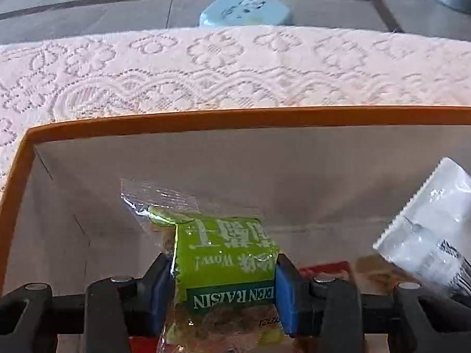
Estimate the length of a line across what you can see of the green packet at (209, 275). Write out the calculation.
True size ≈ 3.5 cm
Edge pixels: (206, 311), (214, 216)
Size in pixels = √((214 − 206)² + (311 − 216)²) = 95 px
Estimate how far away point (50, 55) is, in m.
0.418
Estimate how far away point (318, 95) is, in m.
0.366
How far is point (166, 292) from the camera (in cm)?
11.9
